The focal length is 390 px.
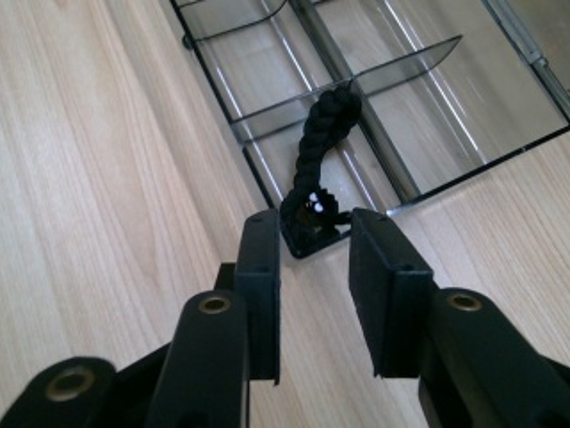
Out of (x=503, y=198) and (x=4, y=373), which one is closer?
(x=4, y=373)

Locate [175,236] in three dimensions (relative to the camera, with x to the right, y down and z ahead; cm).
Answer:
(-4.8, 1.0, 17.0)

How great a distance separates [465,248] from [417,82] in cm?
8.9

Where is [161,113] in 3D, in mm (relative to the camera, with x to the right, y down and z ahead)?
(-59, -48, 184)

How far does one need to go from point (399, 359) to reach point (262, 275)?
1.27 inches

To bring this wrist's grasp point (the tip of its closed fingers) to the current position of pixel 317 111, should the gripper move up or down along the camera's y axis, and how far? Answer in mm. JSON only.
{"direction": "up", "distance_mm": 52}

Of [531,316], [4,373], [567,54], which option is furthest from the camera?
[567,54]

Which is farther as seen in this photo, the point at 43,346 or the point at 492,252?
the point at 492,252

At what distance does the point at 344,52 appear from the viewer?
0.203 meters

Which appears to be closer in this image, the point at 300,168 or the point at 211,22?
the point at 300,168

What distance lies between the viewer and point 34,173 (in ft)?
0.559

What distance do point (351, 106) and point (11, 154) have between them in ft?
0.507

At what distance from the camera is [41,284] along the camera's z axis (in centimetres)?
15.9

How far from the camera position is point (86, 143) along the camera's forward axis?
0.176m

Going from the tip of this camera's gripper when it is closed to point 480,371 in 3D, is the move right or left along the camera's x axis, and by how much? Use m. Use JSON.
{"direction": "right", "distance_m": 0.019}

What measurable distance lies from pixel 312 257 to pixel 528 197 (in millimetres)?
116

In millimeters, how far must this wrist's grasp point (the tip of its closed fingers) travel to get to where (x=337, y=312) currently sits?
70

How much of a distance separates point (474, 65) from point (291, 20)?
4.04 inches

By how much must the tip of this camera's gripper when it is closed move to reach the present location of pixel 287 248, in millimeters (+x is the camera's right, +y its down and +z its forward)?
(-7, 9, 61)

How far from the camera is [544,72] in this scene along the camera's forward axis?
0.514ft

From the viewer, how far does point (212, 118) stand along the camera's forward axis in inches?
7.33

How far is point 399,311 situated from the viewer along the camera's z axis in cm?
7.4

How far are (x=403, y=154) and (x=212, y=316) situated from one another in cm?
15.3

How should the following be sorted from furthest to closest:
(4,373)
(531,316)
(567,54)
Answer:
(567,54) → (531,316) → (4,373)

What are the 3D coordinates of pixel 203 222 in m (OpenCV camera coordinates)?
(-0.036, 0.004, 0.173)

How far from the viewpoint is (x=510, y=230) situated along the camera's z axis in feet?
0.621

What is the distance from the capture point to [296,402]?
158mm
